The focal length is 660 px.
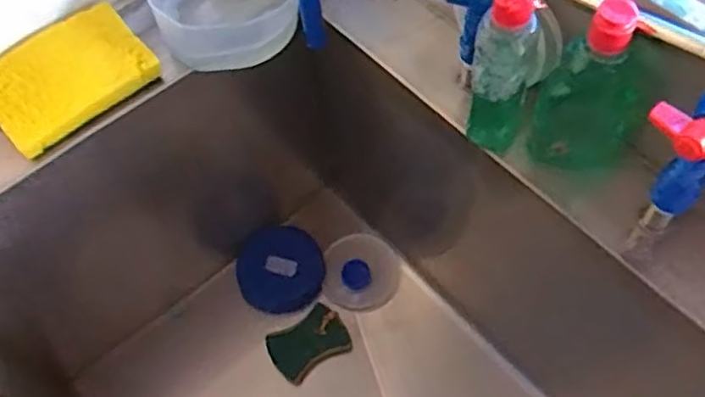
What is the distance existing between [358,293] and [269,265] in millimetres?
129

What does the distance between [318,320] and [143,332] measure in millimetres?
236

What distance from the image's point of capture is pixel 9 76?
60.1 centimetres

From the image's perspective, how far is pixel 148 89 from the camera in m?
0.642

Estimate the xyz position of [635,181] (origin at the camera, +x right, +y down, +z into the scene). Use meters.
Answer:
(0.232, -0.014, 0.544)

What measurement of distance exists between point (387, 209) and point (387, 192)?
27mm

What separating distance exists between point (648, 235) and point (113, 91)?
0.484 m

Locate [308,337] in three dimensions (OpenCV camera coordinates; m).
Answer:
(-0.059, 0.186, 0.891)

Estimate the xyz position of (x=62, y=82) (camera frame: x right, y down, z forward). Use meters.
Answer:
(-0.263, -0.105, 0.601)

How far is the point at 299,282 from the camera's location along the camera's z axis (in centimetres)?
92.4

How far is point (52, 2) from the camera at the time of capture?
0.772 meters

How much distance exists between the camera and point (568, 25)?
51.6cm

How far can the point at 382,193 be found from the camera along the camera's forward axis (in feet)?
3.203

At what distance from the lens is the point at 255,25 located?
23.78 inches

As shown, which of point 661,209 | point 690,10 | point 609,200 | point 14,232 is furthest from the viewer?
point 14,232

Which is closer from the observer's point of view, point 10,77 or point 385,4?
point 10,77

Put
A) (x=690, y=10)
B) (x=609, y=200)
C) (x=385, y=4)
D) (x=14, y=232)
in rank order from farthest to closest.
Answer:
(x=385, y=4), (x=14, y=232), (x=609, y=200), (x=690, y=10)

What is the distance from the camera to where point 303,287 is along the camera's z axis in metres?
0.925

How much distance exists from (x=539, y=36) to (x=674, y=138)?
0.431ft

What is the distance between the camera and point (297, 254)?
3.051 feet

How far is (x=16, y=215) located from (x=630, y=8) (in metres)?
0.536

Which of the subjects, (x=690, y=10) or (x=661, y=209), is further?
(x=661, y=209)

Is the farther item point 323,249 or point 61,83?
point 323,249
